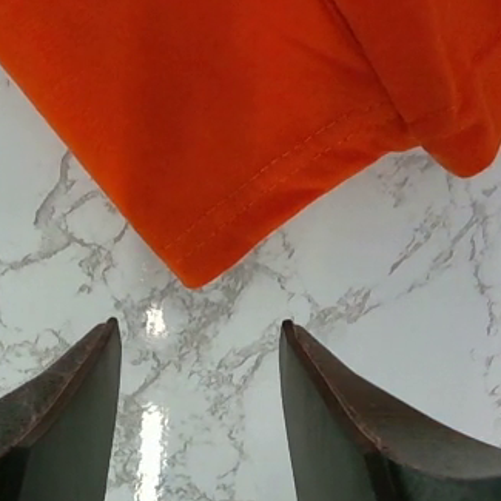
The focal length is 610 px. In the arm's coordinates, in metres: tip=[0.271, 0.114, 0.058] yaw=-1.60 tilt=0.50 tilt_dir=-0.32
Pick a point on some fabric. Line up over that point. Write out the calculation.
Fabric: at (227, 43)
Spot straight below the gripper: (179, 276)
Offset right in the picture ≈ 0.014 m
Offset up in the picture ≈ 0.066 m
Picture right, in the arm's axes = (cos(yaw), sin(yaw)) = (cos(-1.60), sin(-1.60)) = (-0.029, -1.000)
Picture up, in the arm's axes = (-sin(yaw), cos(yaw)) = (1.000, -0.029)
Move = offset right · picture right + offset up · picture up = 0.014 · (-0.029, -1.000) + 0.066 · (1.000, -0.029) = (0.066, -0.016) m
Goal = tip + move = (0.271, 0.114) + (0.066, -0.016) = (0.337, 0.098) m
Length of the move = √(0.066² + (-0.016)²) = 0.068 m
Lined up to begin with (within 0.02 m)? 0.068 ≥ 0.02, so no
